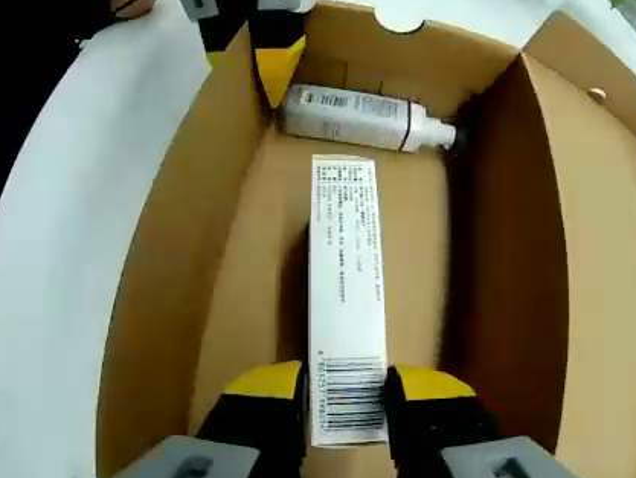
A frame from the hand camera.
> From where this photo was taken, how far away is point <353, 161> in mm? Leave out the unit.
138
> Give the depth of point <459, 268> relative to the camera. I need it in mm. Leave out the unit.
191
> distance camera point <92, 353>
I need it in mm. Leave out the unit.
166
